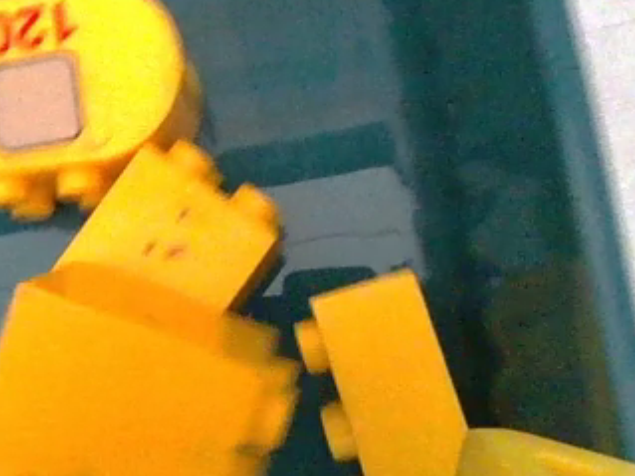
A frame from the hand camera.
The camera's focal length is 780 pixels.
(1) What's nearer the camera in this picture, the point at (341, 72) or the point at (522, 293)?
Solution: the point at (522, 293)
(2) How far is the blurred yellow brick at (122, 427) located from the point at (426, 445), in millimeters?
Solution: 54 millimeters
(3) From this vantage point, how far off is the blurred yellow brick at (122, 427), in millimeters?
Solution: 121 millimeters
